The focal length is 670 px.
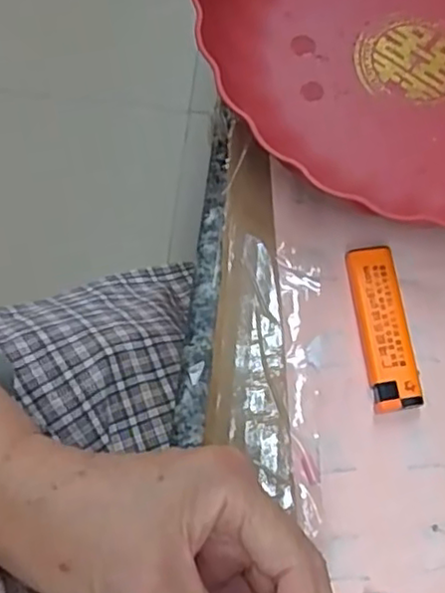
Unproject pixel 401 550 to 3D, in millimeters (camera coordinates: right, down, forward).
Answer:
(81, 114, 297)

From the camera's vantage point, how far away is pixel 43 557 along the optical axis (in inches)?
8.89

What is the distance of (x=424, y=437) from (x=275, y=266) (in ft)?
0.367

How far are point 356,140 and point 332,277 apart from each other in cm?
8.0

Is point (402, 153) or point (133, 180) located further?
point (133, 180)

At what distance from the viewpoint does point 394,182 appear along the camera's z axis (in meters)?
0.348

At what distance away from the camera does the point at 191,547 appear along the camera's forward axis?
233mm

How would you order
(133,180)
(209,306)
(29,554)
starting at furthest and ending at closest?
(133,180), (209,306), (29,554)

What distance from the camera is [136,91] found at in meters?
1.279

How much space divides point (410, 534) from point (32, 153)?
4.006 ft

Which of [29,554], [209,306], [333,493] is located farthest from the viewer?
[209,306]

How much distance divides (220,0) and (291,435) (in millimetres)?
231

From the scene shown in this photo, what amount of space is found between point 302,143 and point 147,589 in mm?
232

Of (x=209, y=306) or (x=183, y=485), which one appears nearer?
(x=183, y=485)

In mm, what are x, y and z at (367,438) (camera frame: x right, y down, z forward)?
(69, 67, 313)

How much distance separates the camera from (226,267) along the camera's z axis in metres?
0.345

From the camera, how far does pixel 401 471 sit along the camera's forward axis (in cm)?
30.9

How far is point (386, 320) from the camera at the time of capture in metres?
0.317

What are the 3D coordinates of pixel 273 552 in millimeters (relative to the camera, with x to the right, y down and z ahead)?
(18, 88, 231)

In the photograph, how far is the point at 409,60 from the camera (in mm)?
375

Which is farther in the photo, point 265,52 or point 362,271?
point 265,52

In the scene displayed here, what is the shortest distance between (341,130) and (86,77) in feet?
3.364

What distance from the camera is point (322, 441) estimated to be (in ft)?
1.027
